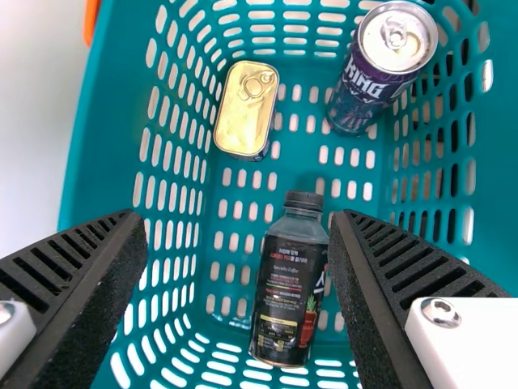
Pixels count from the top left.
[request] Does the dark coffee bottle located at [290, 284] stretch wider than 8 centimetres? Answer yes or no.
[reply] no
[request] Need the dark coffee bottle located at [290, 284]'s length. I need it in cm.
[reply] around 16.2 centimetres
[request] Say the depth of the dark coffee bottle located at [290, 284]. I need it in cm.
[reply] around 28.9 centimetres
